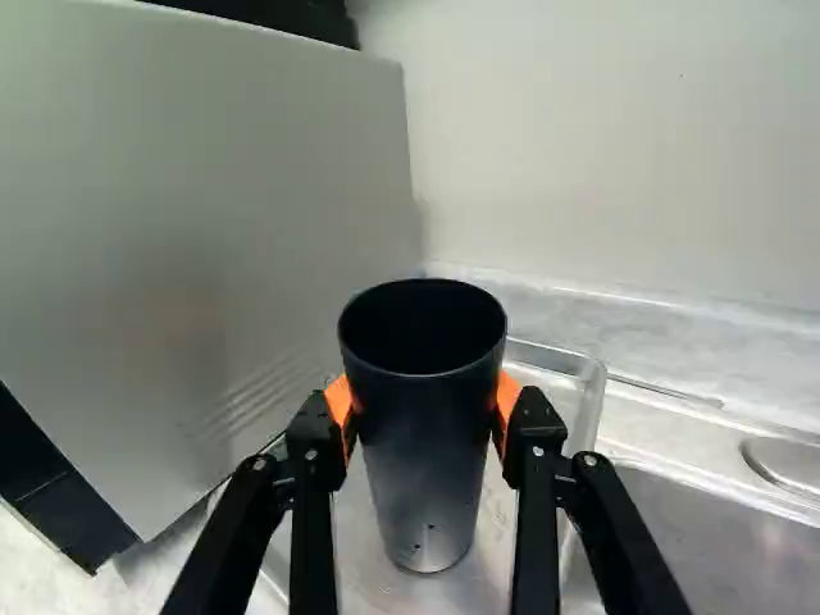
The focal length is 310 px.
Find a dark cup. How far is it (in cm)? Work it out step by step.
Location: (423, 340)
Opposite edges: (387, 552), (429, 280)
Span in pixels = √((429 − 387)² + (552 − 280)²) = 275 px
Actual span ≈ 16.0 cm
Distance from the camera = focal length × actual span / span in pixels = 310 × 16.0 / 275 = 18.0 cm
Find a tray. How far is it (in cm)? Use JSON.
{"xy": [374, 588], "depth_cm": 17.4}
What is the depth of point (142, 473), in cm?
18.6
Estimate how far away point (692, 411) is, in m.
0.294
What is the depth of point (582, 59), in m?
0.280
